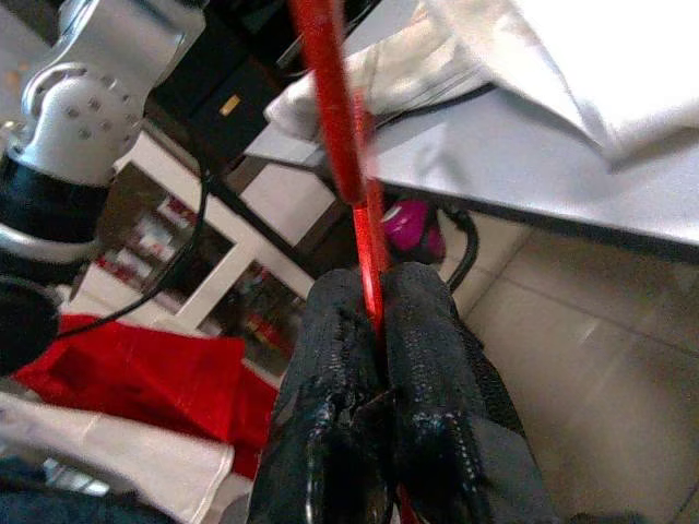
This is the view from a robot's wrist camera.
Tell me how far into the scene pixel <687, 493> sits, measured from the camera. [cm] 67.0 cm
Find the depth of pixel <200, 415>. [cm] 63.2 cm
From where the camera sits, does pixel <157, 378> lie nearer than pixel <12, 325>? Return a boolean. False
